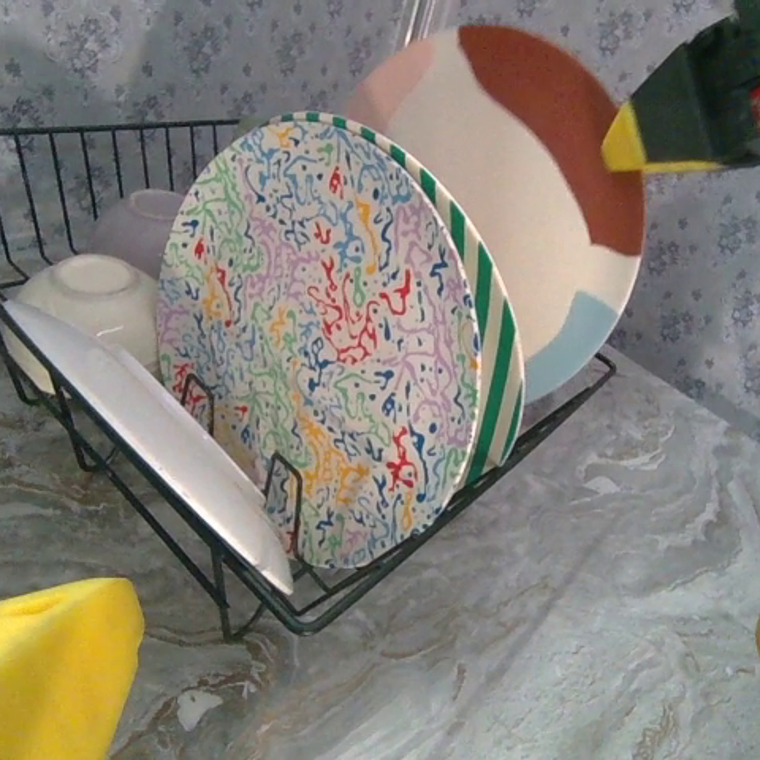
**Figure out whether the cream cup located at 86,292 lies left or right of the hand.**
left

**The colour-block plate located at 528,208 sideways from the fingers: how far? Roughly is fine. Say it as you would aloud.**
five centimetres to the right

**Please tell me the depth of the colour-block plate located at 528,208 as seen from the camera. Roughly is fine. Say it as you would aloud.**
thirty-nine centimetres

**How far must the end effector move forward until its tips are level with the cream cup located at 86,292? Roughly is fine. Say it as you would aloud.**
thirty-one centimetres

